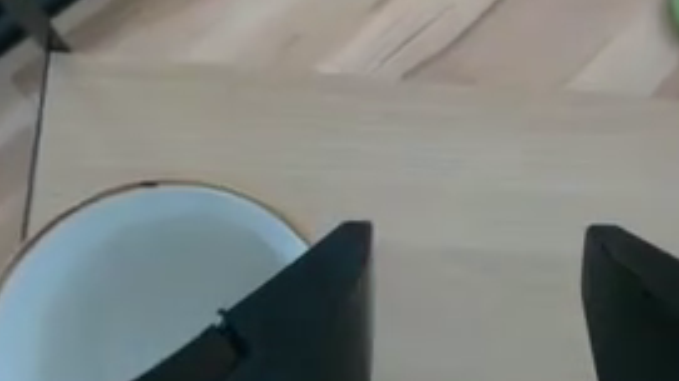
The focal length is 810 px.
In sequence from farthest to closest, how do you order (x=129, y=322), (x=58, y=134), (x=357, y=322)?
(x=58, y=134)
(x=129, y=322)
(x=357, y=322)

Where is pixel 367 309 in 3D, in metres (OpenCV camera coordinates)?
(0.003, 0.013, 0.093)

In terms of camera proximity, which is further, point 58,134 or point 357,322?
point 58,134

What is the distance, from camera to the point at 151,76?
34.1 cm

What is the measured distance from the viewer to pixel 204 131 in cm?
33.9

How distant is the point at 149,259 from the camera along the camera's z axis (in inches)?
8.45

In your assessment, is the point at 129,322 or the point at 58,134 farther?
the point at 58,134

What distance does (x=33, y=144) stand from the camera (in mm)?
333

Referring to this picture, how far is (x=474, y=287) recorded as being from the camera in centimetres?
33.8

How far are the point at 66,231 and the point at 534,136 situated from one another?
0.210 metres

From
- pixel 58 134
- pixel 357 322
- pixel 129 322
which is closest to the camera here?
pixel 357 322

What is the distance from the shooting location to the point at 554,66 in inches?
15.85

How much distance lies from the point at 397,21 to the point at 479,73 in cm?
4.9

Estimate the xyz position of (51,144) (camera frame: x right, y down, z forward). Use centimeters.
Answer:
(-11.4, -1.9, 33.3)

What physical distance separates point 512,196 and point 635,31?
0.134 metres

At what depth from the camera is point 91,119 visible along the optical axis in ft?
1.101

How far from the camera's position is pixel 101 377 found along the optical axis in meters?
0.210

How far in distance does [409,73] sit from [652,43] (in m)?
0.132

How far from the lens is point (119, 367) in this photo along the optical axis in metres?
0.211

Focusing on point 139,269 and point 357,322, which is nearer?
point 357,322

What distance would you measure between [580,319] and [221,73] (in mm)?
183

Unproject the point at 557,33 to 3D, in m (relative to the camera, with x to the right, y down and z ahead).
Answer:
(0.112, -0.081, 0.405)

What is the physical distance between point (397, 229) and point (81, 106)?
138 mm
